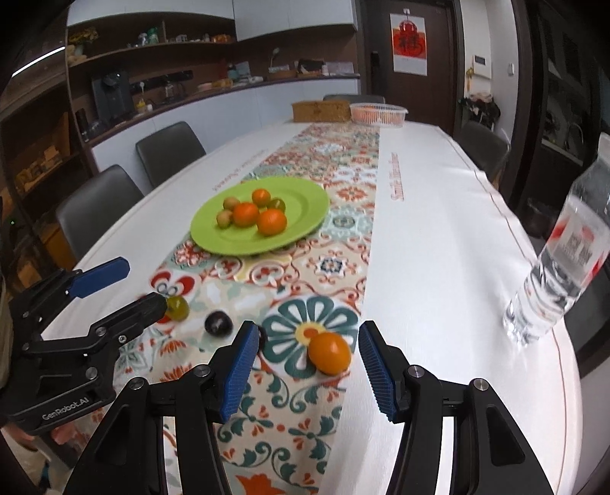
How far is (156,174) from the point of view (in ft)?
2.907

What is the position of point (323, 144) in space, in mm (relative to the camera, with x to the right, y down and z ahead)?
(42, -346, 632)

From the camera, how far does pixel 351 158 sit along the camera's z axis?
529 millimetres

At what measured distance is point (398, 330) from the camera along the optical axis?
0.204m

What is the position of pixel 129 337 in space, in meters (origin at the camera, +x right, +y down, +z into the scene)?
(-0.098, 0.041, 0.096)

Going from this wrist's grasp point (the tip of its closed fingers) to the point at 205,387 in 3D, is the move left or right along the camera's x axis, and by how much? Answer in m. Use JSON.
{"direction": "left", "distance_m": 0.037}

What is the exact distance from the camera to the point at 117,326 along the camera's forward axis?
0.093m

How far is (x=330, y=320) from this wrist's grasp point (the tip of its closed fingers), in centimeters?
9.5

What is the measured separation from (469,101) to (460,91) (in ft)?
0.630

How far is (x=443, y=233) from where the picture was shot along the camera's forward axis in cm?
30.1

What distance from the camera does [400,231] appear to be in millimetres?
310

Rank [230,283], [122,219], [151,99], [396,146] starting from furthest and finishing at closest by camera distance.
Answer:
[151,99]
[396,146]
[122,219]
[230,283]

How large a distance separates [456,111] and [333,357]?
240.7cm

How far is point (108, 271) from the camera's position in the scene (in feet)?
0.442

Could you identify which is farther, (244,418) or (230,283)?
(230,283)

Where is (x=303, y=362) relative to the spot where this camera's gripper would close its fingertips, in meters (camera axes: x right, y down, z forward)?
(-0.005, 0.051, 0.062)

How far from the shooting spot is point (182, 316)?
0.733ft

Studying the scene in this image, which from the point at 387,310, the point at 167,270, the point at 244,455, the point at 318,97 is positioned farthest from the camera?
the point at 318,97

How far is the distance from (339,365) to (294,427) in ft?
0.205

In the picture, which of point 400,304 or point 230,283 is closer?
point 400,304

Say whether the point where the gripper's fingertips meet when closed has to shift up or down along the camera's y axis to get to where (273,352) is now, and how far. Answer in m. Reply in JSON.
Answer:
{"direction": "down", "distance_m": 0.045}

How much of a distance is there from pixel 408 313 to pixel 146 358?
0.281 metres

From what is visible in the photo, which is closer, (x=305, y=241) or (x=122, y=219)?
(x=305, y=241)

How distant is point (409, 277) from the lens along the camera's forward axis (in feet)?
0.819

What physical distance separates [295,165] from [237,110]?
143.8cm

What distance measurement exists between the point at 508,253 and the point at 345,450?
33.9cm

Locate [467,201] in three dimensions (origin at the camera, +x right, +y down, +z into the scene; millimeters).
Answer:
(305, -116, 365)
